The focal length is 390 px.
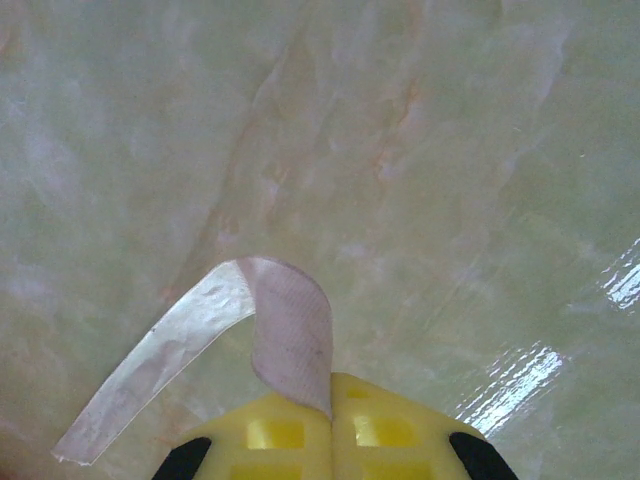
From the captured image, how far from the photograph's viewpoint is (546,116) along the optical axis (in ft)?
0.388

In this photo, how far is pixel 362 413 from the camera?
0.071 meters

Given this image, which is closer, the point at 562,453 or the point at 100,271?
the point at 562,453

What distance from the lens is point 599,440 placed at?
5.83 inches

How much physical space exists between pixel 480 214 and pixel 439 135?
3.0cm

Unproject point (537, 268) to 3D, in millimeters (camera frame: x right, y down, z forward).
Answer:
(74, 10, 133)

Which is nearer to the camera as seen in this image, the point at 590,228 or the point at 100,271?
the point at 590,228

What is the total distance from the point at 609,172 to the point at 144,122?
0.165 meters

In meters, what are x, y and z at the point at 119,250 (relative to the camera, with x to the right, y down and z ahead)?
(-0.094, 0.005, 0.179)

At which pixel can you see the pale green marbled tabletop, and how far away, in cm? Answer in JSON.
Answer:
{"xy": [420, 150], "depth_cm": 13.1}

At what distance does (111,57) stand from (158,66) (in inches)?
0.82

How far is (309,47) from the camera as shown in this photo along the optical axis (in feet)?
0.424

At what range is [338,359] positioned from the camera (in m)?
0.167

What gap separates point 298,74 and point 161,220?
0.279ft

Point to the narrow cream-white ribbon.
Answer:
[292,340]

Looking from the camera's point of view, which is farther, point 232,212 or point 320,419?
point 232,212

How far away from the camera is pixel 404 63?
0.124 m

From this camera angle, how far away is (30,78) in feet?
0.528

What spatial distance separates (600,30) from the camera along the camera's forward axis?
10.8 cm
